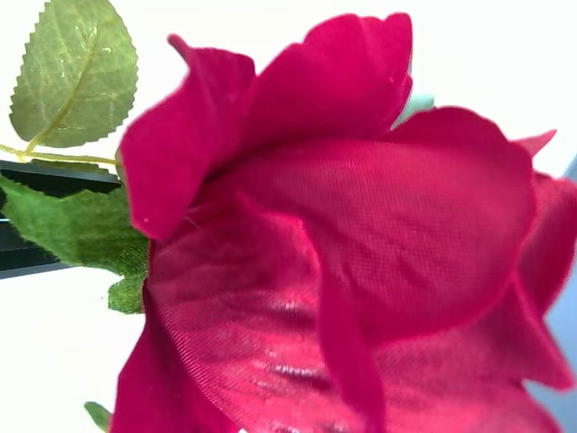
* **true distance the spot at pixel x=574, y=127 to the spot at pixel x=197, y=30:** 27.4 centimetres.
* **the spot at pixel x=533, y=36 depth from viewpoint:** 22.6 centimetres.
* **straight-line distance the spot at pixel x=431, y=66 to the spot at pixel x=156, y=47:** 19.5 centimetres.
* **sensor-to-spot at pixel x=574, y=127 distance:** 24.7 centimetres.
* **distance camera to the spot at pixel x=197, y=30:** 24.7 centimetres.
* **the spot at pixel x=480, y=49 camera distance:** 23.3 centimetres.
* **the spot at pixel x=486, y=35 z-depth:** 22.9 centimetres.
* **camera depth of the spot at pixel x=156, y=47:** 25.5 centimetres.
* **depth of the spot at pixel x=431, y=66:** 24.0 centimetres.
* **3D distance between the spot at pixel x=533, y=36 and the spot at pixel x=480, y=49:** 3.2 centimetres.
